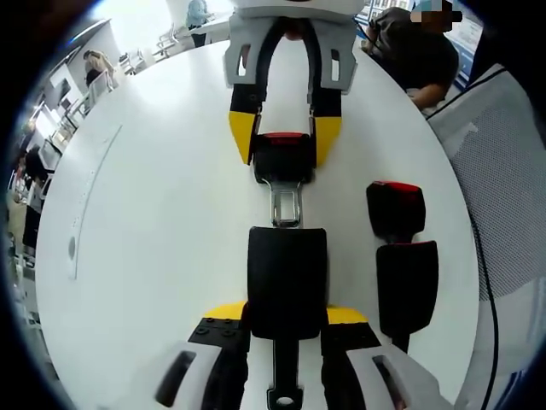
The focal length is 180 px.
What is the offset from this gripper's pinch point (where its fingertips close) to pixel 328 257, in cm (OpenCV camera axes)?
(3.2, -2.9, 1.4)

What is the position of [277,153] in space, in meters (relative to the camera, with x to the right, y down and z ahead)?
(-0.003, -0.051, 0.135)

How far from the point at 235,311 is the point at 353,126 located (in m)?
0.210

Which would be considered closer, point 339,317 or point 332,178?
point 339,317

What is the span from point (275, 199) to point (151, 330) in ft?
0.528

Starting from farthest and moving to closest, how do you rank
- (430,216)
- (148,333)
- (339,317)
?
(430,216), (148,333), (339,317)

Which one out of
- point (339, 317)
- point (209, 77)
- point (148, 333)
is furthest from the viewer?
point (209, 77)

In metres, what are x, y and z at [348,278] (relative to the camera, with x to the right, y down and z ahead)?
(0.051, 0.046, 0.124)

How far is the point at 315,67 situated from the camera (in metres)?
0.098

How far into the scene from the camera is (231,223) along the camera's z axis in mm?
137

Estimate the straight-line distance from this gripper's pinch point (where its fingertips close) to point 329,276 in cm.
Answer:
3.7

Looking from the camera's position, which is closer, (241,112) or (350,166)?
(241,112)

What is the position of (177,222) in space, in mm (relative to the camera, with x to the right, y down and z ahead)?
(-90, 4, 137)

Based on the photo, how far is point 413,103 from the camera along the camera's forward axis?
0.710 ft

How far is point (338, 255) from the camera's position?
0.427ft

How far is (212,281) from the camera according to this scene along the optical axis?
0.401 feet

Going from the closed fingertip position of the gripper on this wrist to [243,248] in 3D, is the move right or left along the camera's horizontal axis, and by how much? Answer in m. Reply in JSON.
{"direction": "left", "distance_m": 0.032}

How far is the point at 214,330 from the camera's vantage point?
67mm

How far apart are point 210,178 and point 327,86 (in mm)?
124

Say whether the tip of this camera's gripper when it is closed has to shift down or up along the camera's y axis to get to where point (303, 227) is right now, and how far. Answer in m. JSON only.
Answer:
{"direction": "up", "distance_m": 0.051}

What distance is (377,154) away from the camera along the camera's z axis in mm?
164

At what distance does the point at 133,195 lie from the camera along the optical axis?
0.146 meters

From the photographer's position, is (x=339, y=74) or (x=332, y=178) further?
(x=332, y=178)

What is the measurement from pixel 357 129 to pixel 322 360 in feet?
0.753

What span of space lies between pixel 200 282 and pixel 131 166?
0.560ft

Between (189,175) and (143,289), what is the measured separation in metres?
0.115

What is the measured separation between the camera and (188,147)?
0.539ft
